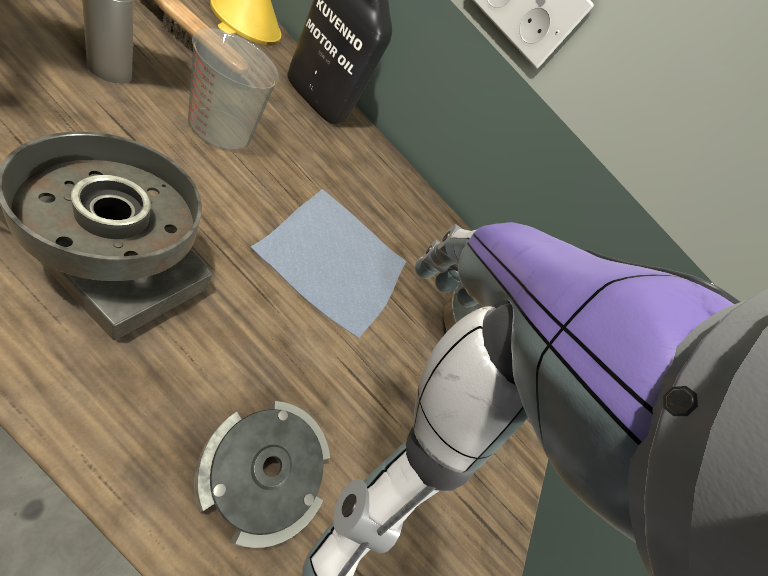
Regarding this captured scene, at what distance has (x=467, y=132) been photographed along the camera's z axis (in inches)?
23.26

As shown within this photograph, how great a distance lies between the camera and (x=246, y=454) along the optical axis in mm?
273

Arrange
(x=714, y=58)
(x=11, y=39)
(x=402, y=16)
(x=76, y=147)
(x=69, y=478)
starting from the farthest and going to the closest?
(x=402, y=16)
(x=714, y=58)
(x=11, y=39)
(x=76, y=147)
(x=69, y=478)

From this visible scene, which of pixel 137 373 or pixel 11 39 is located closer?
pixel 137 373

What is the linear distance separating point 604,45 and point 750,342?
0.57 metres

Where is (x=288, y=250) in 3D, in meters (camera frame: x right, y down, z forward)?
(-0.112, -0.044, 0.416)

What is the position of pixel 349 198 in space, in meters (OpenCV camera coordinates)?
(-0.051, -0.132, 0.523)

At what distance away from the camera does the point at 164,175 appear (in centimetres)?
30.3

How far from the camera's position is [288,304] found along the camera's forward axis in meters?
0.38

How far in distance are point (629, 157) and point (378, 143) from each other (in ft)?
1.28

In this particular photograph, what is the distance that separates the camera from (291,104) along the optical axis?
0.56 meters

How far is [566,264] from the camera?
81 millimetres

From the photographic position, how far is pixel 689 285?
2.51 inches

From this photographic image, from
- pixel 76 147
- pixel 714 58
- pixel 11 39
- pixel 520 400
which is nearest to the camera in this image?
pixel 520 400

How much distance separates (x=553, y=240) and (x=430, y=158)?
587 mm

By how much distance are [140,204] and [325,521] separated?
29.8 centimetres

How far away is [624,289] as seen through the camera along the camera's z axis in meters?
0.06

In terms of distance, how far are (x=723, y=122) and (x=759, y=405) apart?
585mm

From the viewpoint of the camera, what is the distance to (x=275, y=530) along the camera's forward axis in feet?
0.85

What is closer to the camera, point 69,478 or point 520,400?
point 520,400

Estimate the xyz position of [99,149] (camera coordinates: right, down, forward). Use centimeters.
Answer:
(-22.3, -10.9, 27.9)

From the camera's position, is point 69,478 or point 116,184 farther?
point 116,184
